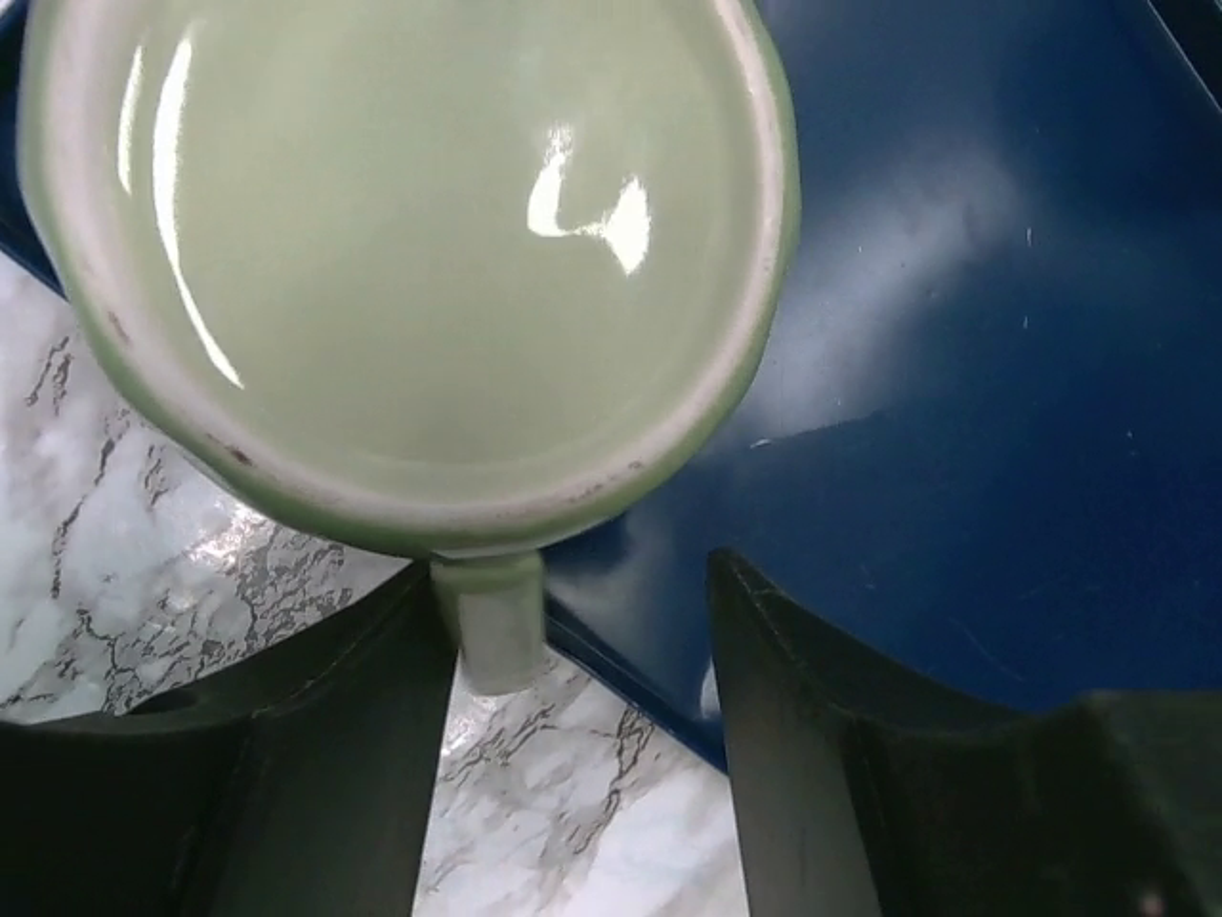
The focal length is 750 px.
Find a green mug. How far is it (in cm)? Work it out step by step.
Pixel: (430, 266)
Opposite edges: (92, 346), (762, 346)
Apparent size = 762 − 92 = 670 px
Actual size ≈ 8.9 cm
Depth = focal length × actual size / apparent size = 750 × 8.9 / 670 = 10.0 cm
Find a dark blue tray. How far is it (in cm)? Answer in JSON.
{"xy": [969, 453], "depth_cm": 20.1}
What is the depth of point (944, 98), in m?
0.178
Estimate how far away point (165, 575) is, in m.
0.160
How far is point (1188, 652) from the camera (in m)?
0.236
